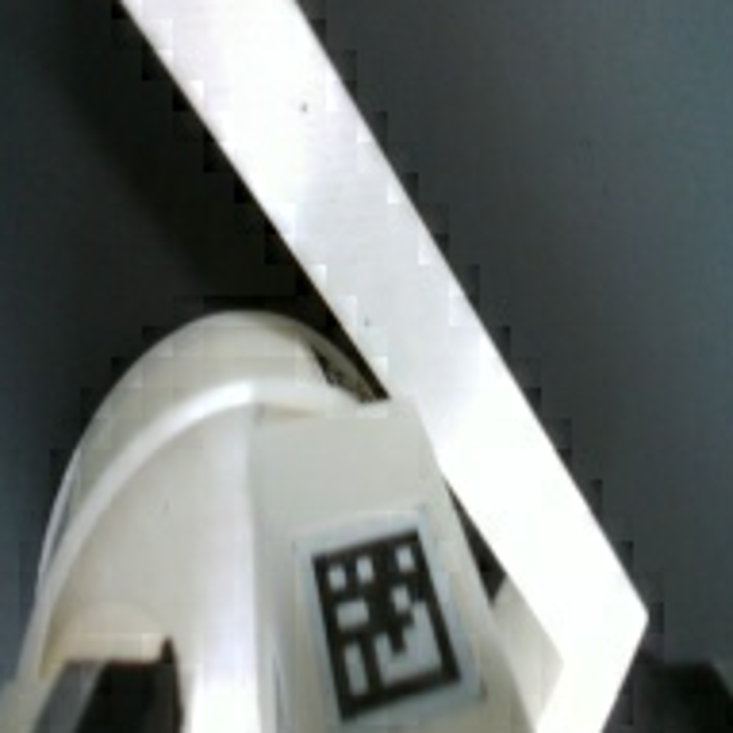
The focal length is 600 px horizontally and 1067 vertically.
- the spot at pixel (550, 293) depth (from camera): 17.7 centimeters.
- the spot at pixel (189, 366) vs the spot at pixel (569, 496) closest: The spot at pixel (189, 366).
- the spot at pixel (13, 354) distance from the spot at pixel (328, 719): 9.0 centimeters.
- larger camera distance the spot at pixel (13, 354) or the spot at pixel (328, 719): The spot at pixel (13, 354).
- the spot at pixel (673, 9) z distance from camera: 17.4 centimeters.
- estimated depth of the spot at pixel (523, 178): 16.8 centimeters.
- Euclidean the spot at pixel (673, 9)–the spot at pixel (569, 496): 8.6 centimeters.
